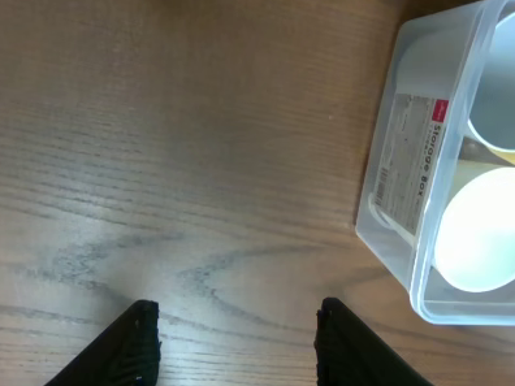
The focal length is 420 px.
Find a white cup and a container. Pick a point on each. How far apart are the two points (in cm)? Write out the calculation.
White cup: pixel (494, 224), depth ~ 24.3 cm
Container: pixel (423, 131), depth ~ 24.0 cm
Offset across the image ~ 6.8 cm
Depth offset = 24.3 - 24.0 = 0.3 cm
Straight-line distance = sqrt(offset across the image**2 + depth offset**2) = sqrt(6.8**2 + 0.3**2) = 6.8 cm
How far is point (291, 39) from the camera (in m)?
0.280
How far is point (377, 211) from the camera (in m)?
0.290
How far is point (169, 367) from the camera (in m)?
0.327
